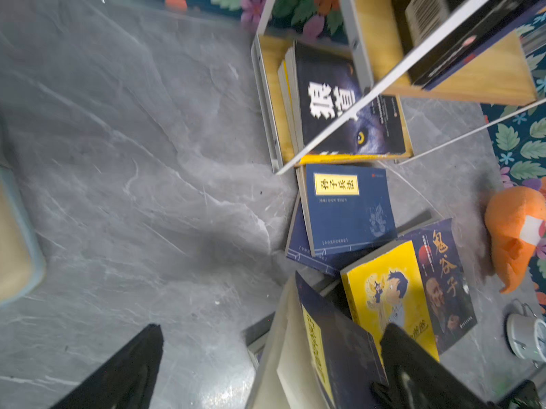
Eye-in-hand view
Q1. If the photo is trimmed a little at a time from the top, which of the navy book near (329, 264) or the black-covered book near (319, 87) gets cut off first?
A1. the black-covered book

Q2. Would the navy book near (329, 264) have a smaller row number than the black-covered book near (319, 87) in an image array where row 0 is the top?
A2. no

